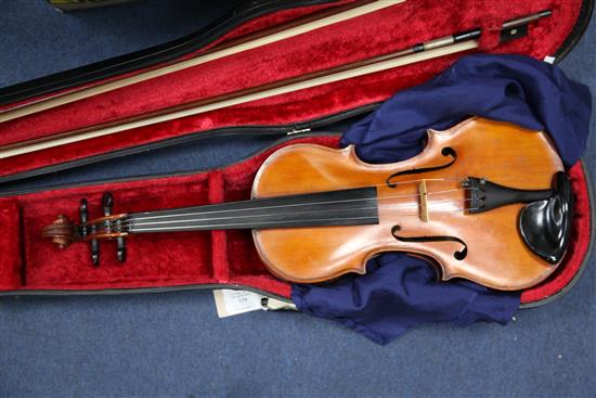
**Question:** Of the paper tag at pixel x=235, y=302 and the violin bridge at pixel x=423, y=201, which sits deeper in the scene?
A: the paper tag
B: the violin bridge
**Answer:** A: the paper tag

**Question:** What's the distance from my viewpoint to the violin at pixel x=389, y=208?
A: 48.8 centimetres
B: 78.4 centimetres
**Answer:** B: 78.4 centimetres

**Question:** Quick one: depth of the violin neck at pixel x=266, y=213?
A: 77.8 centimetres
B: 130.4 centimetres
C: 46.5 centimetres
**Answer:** A: 77.8 centimetres

